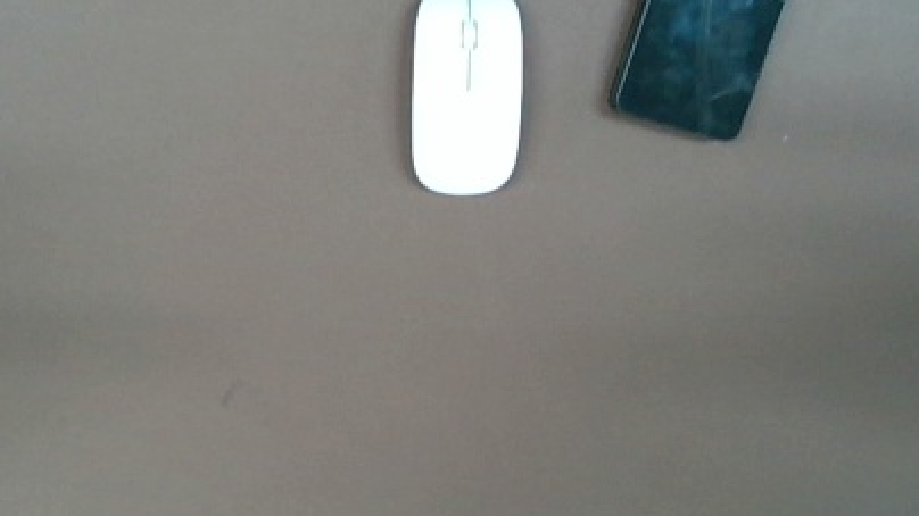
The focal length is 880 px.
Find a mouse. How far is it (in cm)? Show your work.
Position in the image: (467, 21)
Edges: (412, 88), (522, 88)
Span in pixels = 522 - 412 = 110 px
Physical span ≈ 5.7 cm
Depth = focal length × physical span / span in pixels = 880 × 5.7 / 110 = 45.6 cm
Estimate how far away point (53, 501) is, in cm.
54.6
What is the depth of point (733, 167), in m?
0.493
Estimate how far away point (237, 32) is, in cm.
47.9
